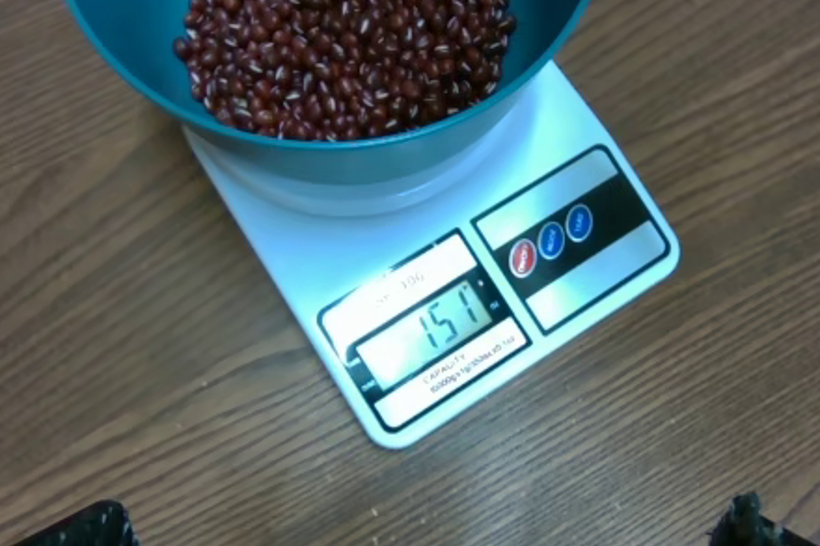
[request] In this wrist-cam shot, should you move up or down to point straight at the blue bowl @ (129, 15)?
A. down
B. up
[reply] B.
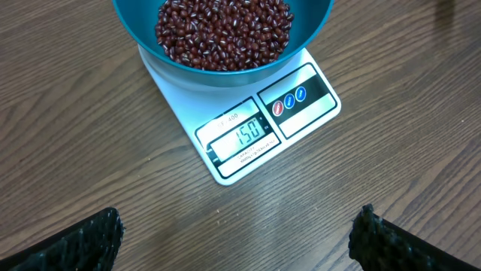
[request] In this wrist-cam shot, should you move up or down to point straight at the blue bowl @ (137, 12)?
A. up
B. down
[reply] A.
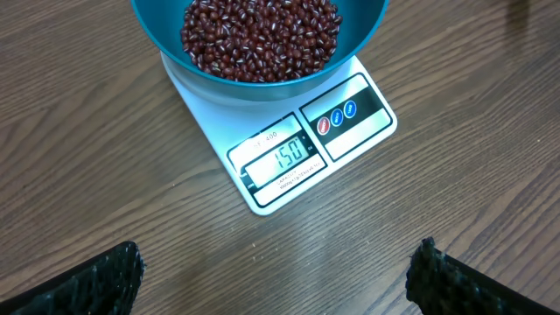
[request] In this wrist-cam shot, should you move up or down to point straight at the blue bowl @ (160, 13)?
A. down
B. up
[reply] B.
